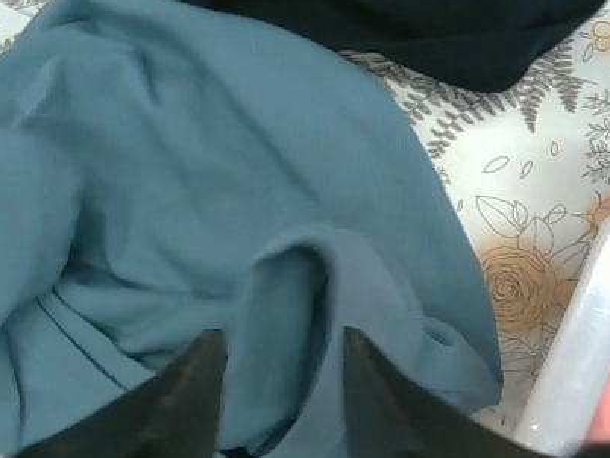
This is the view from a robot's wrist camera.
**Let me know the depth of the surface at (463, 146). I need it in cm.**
28.0cm

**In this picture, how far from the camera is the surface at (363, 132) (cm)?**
25.5cm

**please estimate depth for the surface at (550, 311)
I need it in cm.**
26.7cm

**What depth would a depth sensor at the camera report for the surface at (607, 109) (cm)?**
27.2cm

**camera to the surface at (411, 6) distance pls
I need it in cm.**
26.3cm

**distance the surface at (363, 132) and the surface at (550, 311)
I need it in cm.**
11.6cm

